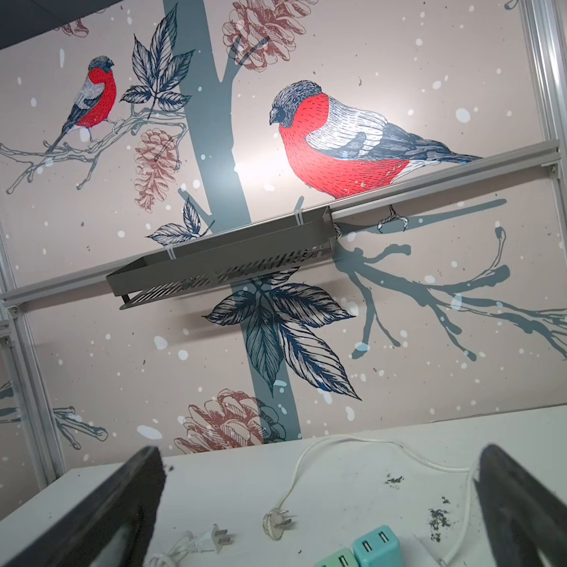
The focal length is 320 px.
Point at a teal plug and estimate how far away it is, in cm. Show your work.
Location: (376, 548)
Edges: (353, 545), (399, 545)
Span in pixels = 399 - 353 = 46 px
Real span ~ 4.3 cm
Depth = focal length * real span / span in pixels = 320 * 4.3 / 46 = 29.9 cm
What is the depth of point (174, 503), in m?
0.549
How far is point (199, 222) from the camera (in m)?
0.698
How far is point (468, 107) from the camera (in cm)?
57.7
